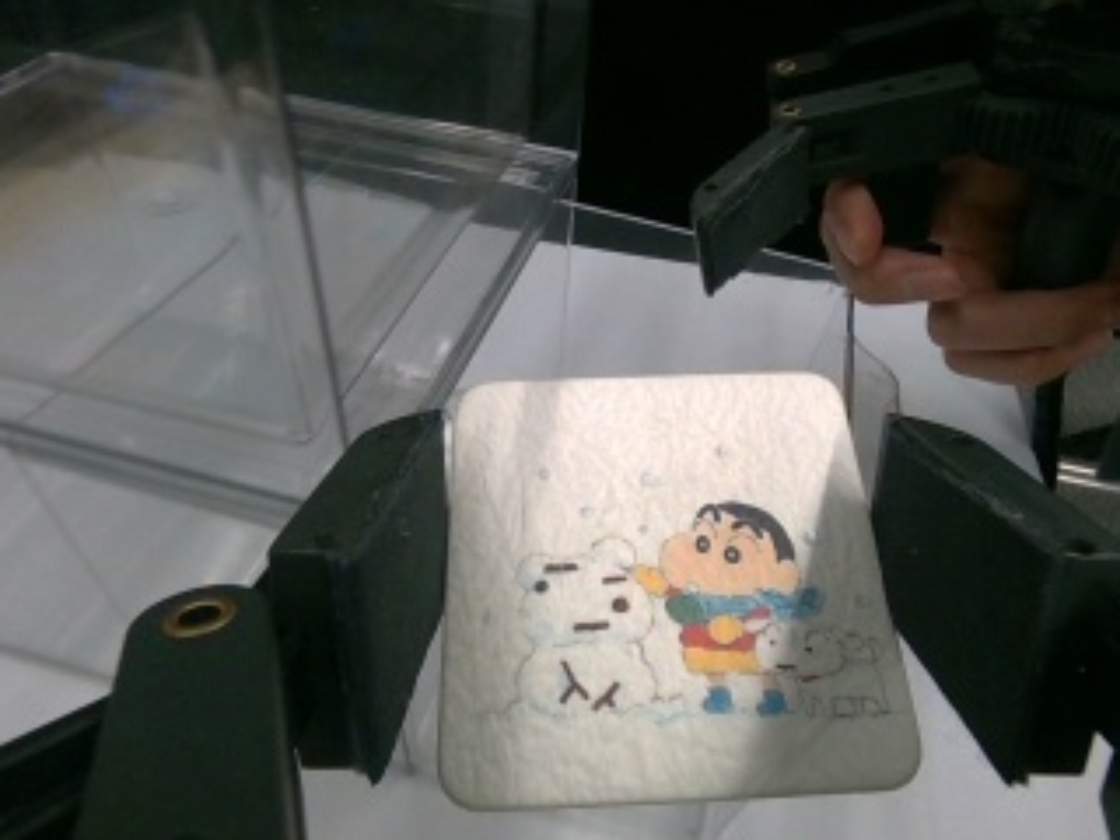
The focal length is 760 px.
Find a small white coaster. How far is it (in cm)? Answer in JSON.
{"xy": [673, 670], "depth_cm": 8.2}
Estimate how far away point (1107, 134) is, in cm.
16.3
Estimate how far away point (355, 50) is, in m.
0.108
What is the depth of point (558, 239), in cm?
23.5
